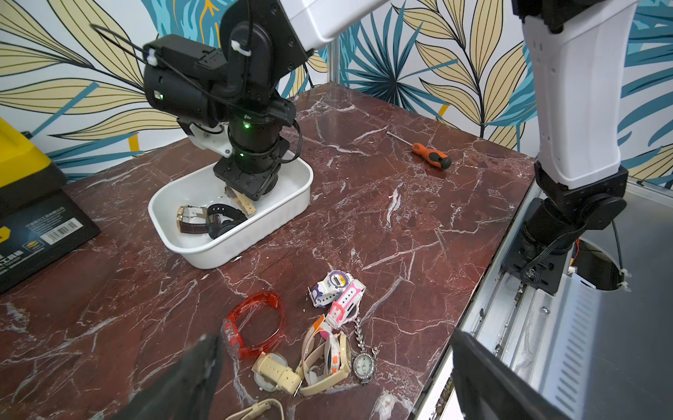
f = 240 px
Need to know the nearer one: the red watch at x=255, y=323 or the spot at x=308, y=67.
the red watch at x=255, y=323
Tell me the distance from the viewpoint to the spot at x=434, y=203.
around 0.463 metres
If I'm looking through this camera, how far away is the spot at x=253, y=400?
around 0.259 metres
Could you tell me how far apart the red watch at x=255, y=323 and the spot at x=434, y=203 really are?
around 0.369 metres
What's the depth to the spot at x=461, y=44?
around 0.604 metres
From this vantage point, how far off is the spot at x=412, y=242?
around 0.402 metres
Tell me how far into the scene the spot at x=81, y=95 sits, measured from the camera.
around 0.471 metres
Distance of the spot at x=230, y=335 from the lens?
around 0.269 metres
